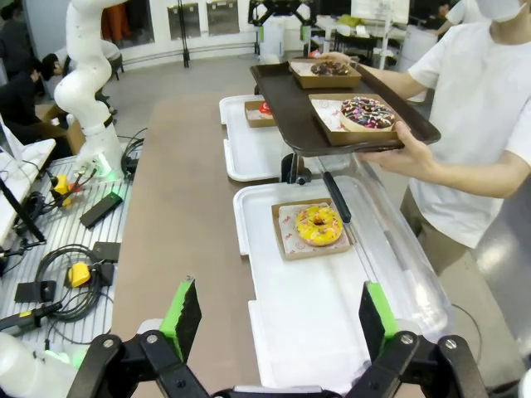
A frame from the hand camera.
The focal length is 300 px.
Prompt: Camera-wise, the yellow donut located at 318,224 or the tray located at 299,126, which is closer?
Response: The tray sits closer.

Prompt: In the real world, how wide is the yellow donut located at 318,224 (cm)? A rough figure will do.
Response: I'd put it at 9 centimetres.

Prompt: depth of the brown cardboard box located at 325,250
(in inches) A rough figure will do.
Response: 22 inches from the camera.

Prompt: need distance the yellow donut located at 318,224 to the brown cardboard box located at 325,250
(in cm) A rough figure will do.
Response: Somewhere around 6 centimetres.

